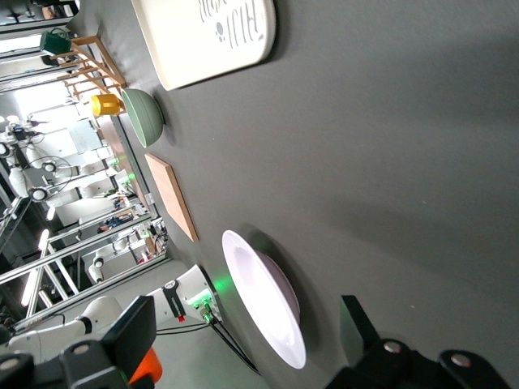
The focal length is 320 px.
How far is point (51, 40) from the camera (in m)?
1.027
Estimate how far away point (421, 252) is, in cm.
20.4
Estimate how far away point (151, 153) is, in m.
1.064
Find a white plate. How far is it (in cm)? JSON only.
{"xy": [265, 291], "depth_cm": 50.5}
